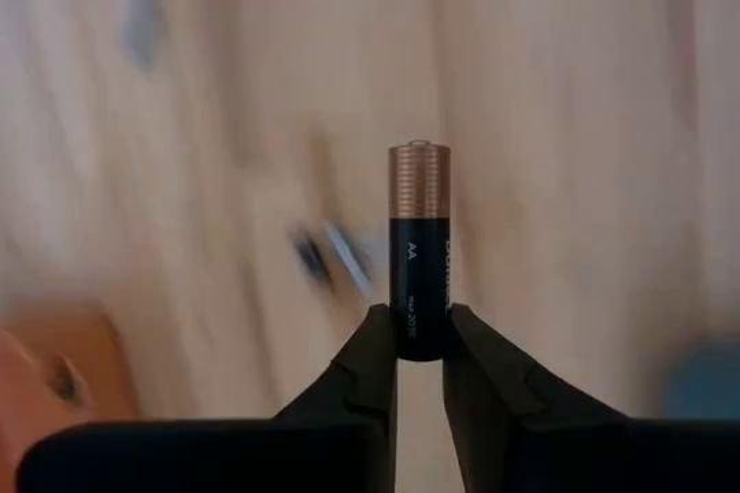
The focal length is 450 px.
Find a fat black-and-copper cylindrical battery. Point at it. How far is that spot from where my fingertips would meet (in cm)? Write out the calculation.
Where the fingertips would meet: pixel (416, 328), depth: about 11.0 cm
Fat black-and-copper cylindrical battery: pixel (420, 158), depth: about 8.8 cm
Ahead = object depth - fingertip depth = 8.8 - 11.0 = -2.2 cm
Right of the fingertips: about -0.1 cm
Down from the fingertips: about -3.7 cm
Distance = sqrt(ahead^2 + right^2 + down^2) = sqrt((-2.2)^2 + (-0.1)^2 + (-3.7)^2) = 4.3 cm
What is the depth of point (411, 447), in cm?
30.6
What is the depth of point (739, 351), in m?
0.26
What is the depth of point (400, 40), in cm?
25.8
